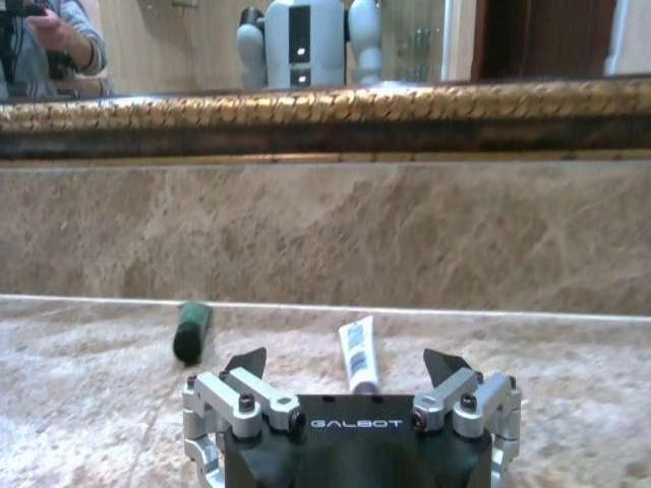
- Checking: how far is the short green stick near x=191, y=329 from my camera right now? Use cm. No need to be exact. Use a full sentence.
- In camera coordinates, the short green stick near x=191, y=329 has a depth of 30 cm.
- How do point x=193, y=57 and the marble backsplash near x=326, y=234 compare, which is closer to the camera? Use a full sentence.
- Between the marble backsplash near x=326, y=234 and point x=193, y=57, the nearer to the camera turns out to be the marble backsplash near x=326, y=234.
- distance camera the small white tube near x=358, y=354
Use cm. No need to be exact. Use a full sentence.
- The range from the camera to the small white tube near x=358, y=354 is 27 cm.
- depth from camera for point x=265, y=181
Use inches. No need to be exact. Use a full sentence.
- Seen from the camera, point x=265, y=181 lies at a depth of 14 in.
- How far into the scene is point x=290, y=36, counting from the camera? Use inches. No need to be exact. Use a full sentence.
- Measured from the camera, point x=290, y=36 is 44 in away.
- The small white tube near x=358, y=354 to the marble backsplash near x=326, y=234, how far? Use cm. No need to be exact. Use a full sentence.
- The segment joining the small white tube near x=358, y=354 and the marble backsplash near x=326, y=234 has a length of 13 cm.
